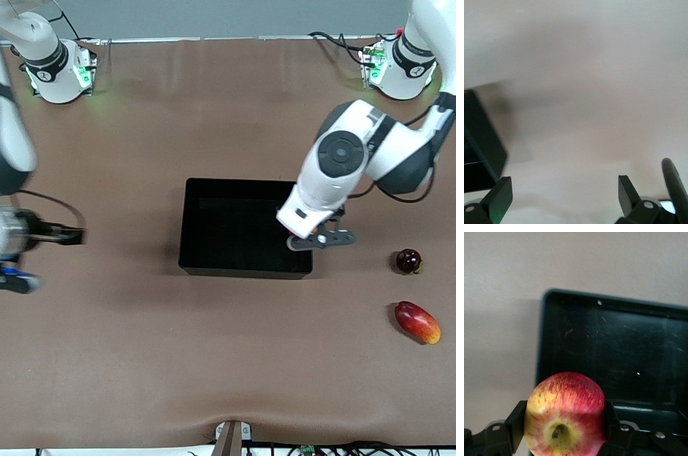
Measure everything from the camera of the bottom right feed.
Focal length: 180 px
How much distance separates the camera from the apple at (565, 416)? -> 12.7 cm
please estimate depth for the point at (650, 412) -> 33.3 cm
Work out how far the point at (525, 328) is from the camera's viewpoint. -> 30.9 cm
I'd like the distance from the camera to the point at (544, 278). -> 29.2 cm
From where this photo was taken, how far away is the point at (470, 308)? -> 30.4 cm
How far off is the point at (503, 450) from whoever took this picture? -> 8.5 cm
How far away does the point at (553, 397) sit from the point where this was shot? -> 13.1 cm
